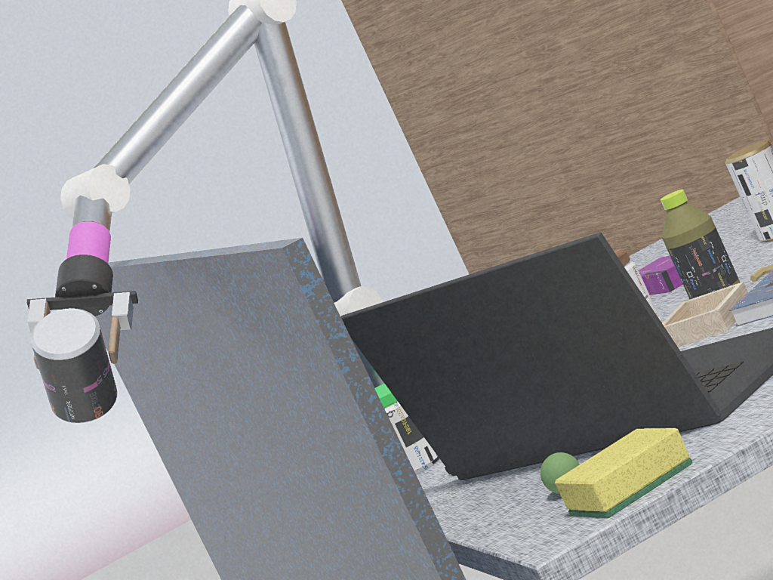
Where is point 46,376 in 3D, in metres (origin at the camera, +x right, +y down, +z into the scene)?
(-0.361, 0.092, 2.073)

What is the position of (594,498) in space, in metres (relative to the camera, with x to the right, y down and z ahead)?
(0.187, 0.188, 1.757)

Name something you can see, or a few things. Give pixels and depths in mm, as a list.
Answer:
- ball (556,469): 1872 mm
- sponge (623,473): 1762 mm

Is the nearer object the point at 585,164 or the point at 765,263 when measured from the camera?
the point at 765,263

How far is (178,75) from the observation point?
2.329 metres

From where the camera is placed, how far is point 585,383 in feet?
6.353

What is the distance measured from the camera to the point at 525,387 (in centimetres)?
198.2

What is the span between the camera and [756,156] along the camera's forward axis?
2.557m

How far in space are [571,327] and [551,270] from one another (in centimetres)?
6.8

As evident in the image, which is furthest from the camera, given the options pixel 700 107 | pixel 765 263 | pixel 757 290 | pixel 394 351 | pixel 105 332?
pixel 700 107

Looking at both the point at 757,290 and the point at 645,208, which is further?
the point at 645,208

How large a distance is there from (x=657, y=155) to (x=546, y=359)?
447.4cm

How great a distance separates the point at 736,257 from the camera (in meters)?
2.594

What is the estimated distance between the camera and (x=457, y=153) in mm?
7153

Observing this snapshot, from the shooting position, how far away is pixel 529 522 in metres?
1.852

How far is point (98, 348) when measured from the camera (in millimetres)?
2064

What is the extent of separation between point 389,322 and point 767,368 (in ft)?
1.265

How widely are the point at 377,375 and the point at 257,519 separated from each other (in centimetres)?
22.5
